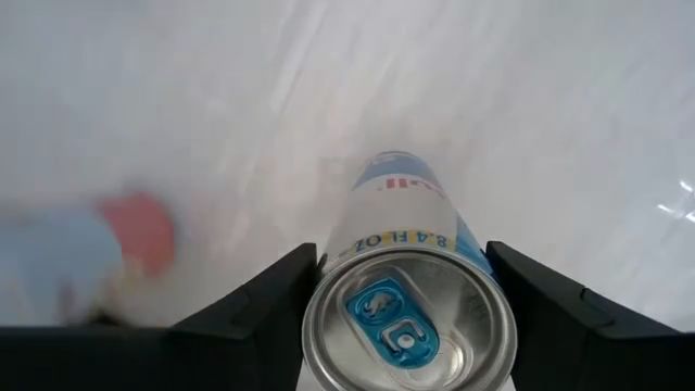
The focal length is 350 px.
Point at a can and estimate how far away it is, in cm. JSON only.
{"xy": [408, 327], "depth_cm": 8.0}
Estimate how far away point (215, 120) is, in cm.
23.2
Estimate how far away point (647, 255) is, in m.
0.224
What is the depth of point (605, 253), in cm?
22.6
